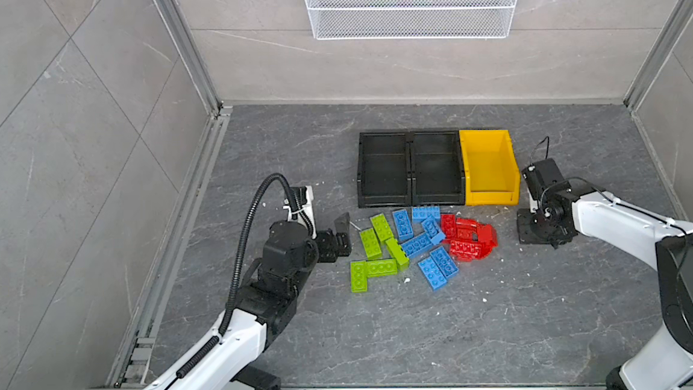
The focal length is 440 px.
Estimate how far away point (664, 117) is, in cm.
115.0
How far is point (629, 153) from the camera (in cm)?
112.9
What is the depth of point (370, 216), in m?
0.992
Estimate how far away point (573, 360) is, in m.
0.813
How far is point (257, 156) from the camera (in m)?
1.122
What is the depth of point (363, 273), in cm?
91.4
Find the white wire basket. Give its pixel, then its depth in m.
(483, 4), 0.957 m
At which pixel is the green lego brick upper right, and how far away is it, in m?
(382, 228), 0.963 m
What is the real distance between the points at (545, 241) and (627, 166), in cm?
40.4
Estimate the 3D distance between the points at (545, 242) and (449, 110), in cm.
48.5
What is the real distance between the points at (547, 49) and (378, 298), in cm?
74.4
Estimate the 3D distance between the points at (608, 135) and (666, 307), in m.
0.732
